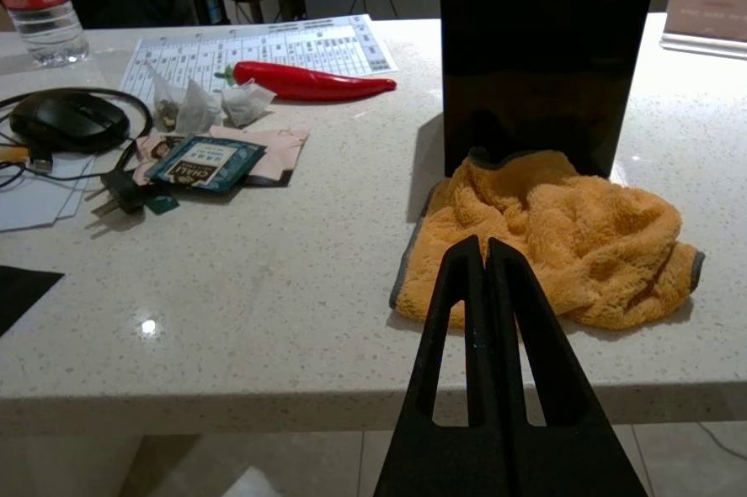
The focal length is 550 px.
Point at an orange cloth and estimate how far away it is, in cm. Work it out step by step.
Pixel: (590, 227)
Opposite edges: (418, 232), (690, 245)
Span in the image = √((690 − 418)² + (245 − 232)²) = 272 px
True span ≈ 17.6 cm
Depth = focal length × true span / span in the image = 550 × 17.6 / 272 = 35.6 cm
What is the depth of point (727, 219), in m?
0.400
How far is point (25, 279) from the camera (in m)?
0.371
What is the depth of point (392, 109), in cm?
54.5
